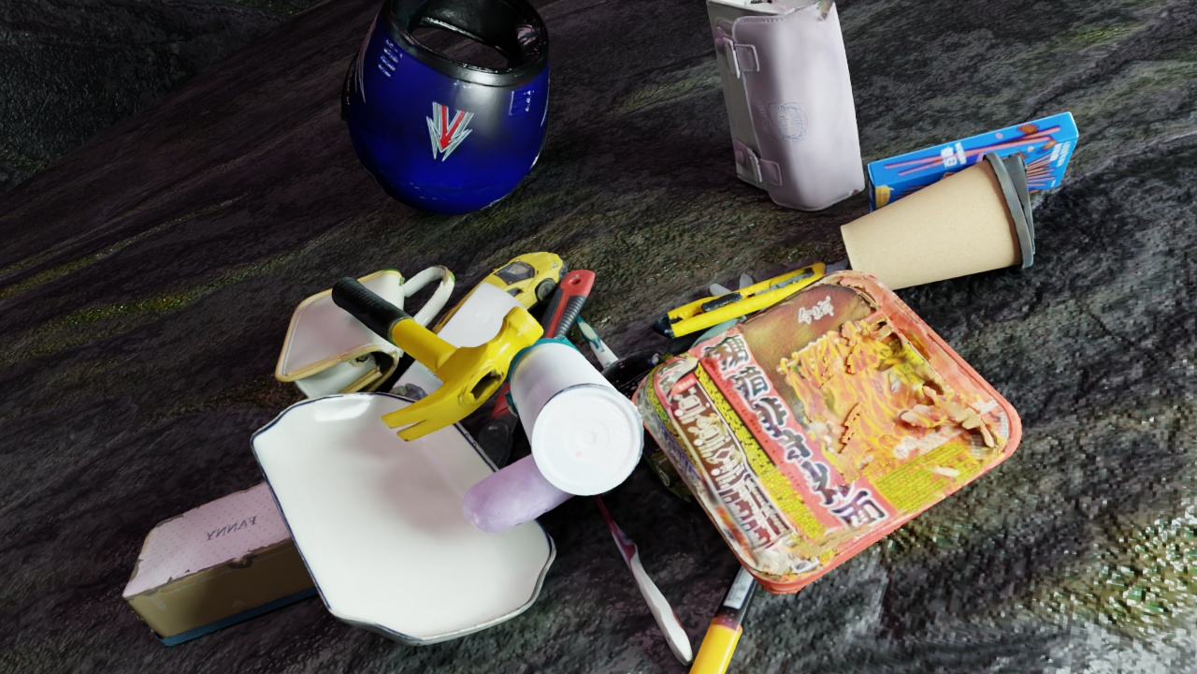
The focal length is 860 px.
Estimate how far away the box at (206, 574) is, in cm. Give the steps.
Opposite edges: (123, 598), (291, 535)
Physical span parallel to the image plane: about 13.8 cm
Span in the image = sqrt((291 - 123)^2 + (598 - 535)^2) = 179 px
Distance = focal length * physical span / span in the image = 860 * 13.8 / 179 = 66.3 cm
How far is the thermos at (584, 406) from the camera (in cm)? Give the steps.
Opposite edges: (511, 363), (628, 476)
Physical span parallel to the image plane: about 11.4 cm
Span in the image = sqrt((628 - 511)^2 + (476 - 363)^2) = 163 px
Distance = focal length * physical span / span in the image = 860 * 11.4 / 163 = 60.1 cm
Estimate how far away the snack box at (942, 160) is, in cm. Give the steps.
Opposite edges: (869, 197), (1076, 144)
Physical span parallel to the image plane: about 18.0 cm
Span in the image = sqrt((1076 - 869)^2 + (197 - 144)^2) = 214 px
Distance = focal length * physical span / span in the image = 860 * 18.0 / 214 = 72.3 cm
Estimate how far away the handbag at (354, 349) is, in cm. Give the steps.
Opposite edges: (276, 379), (453, 275)
Physical span parallel to the image plane: about 20.7 cm
Span in the image = sqrt((453 - 276)^2 + (379 - 275)^2) = 205 px
Distance = focal length * physical span / span in the image = 860 * 20.7 / 205 = 86.8 cm
